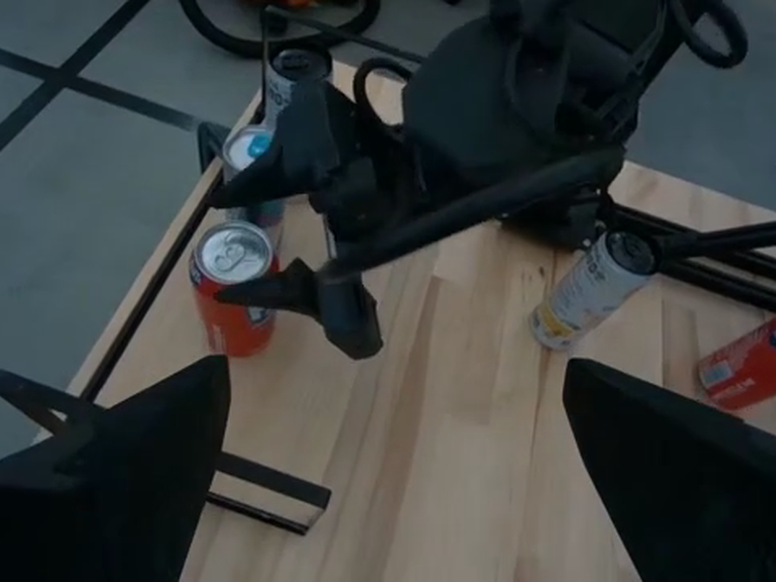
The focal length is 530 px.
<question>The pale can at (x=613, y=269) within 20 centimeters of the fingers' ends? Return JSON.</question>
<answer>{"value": false}</answer>
